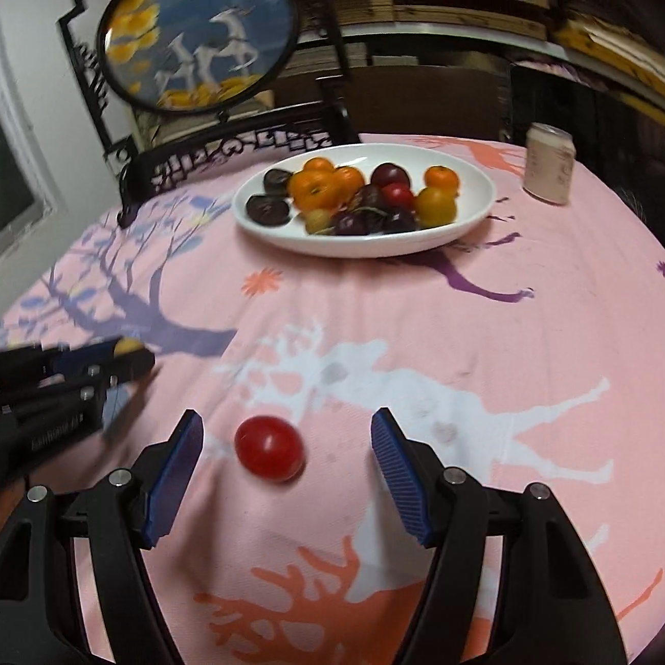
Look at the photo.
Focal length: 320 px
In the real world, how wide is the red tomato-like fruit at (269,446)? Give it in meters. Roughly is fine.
0.03 m
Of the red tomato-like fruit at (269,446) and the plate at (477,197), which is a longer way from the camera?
the plate
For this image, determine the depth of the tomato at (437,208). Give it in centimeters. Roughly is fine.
21 cm
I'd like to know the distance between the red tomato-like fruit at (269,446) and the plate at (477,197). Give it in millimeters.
279 mm
